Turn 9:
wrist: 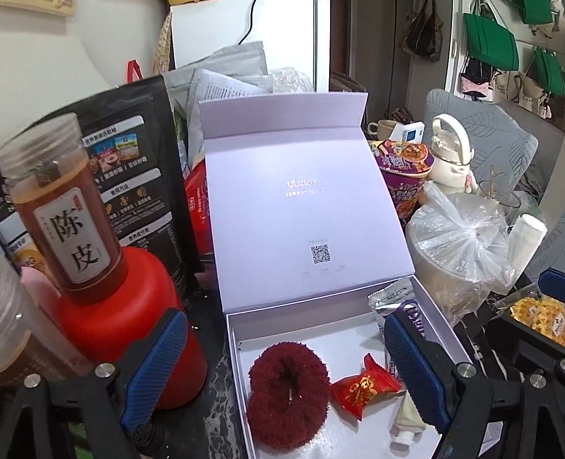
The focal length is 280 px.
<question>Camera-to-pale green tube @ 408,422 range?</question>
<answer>7.5 in</answer>
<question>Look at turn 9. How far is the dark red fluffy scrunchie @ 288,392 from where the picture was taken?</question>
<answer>8.6 in</answer>
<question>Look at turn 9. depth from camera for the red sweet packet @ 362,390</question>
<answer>8.7 in</answer>
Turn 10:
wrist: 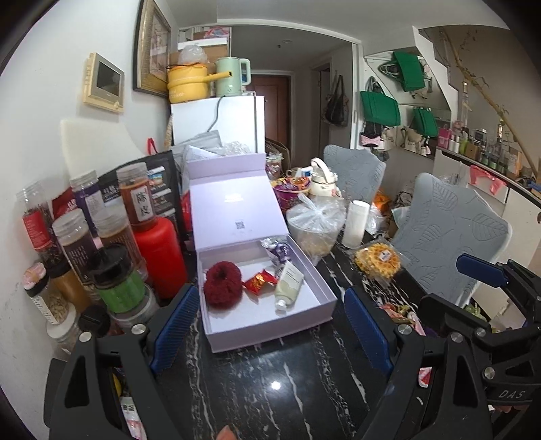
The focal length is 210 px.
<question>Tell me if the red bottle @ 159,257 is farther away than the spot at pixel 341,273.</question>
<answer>Nope</answer>
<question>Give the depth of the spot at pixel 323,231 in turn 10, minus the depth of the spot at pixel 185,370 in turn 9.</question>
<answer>9.4 in</answer>
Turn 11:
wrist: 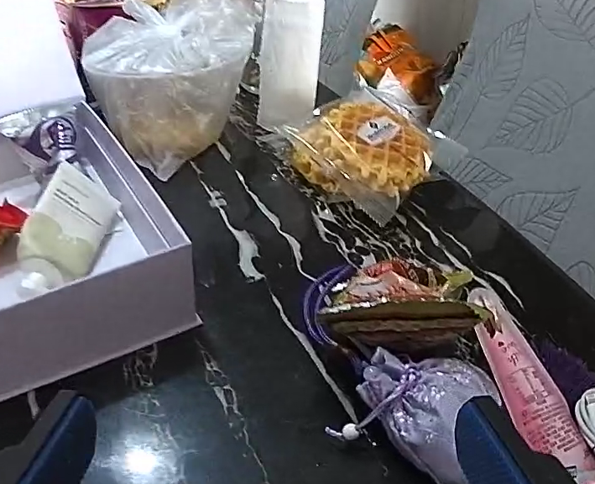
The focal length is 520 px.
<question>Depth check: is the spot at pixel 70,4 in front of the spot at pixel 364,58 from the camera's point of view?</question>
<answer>Yep</answer>
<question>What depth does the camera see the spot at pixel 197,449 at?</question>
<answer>8.8 in</answer>
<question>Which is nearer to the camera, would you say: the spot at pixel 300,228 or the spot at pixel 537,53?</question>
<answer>The spot at pixel 300,228</answer>
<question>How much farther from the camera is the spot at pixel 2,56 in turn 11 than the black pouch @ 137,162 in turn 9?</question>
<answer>5.5 in</answer>
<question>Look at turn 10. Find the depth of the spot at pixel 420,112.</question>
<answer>63.3 in</answer>
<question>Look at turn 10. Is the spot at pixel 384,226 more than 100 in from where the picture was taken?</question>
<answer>Nope</answer>
